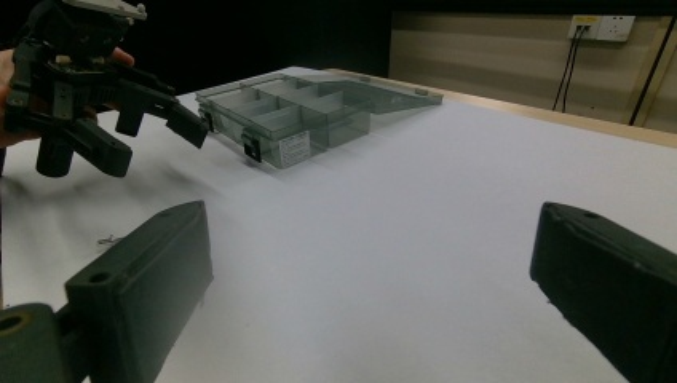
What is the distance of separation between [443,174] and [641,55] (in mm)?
1256

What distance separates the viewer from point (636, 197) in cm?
26.3

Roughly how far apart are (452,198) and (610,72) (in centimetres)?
129.8

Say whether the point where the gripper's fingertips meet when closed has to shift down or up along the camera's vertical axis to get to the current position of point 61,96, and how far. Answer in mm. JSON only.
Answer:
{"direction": "up", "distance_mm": 71}

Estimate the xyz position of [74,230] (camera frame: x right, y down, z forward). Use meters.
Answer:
(-0.210, 0.031, 0.274)

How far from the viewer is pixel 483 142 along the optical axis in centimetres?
36.0

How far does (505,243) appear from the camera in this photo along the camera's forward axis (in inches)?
9.00

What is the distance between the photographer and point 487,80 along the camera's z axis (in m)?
1.480

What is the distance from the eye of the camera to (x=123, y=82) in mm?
283

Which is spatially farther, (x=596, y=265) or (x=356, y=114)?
(x=356, y=114)

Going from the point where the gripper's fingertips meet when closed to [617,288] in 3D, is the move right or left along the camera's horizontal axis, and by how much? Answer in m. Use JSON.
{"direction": "right", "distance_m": 0.048}

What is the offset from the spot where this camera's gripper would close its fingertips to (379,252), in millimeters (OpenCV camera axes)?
(18, 34, 117)

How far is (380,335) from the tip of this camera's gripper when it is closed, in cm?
9.4

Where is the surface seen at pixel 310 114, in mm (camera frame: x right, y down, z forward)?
(-29, -81, 367)

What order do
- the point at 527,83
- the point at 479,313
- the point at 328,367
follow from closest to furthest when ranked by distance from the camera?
the point at 328,367 < the point at 479,313 < the point at 527,83

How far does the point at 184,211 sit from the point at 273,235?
0.179 metres

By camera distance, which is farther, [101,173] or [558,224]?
[101,173]

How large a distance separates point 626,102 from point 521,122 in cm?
112.6

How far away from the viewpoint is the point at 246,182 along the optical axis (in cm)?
32.0

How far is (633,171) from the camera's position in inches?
11.62

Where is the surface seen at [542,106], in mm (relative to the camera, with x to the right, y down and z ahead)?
(811, -338, 1370)

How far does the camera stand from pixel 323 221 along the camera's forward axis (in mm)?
264

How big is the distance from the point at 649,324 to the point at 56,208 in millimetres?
389

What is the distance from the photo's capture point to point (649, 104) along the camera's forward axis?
3.759 ft

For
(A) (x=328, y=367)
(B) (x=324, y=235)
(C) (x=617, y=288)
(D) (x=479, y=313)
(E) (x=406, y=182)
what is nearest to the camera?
(C) (x=617, y=288)

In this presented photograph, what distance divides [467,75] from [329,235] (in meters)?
1.512

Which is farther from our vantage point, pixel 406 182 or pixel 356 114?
pixel 356 114
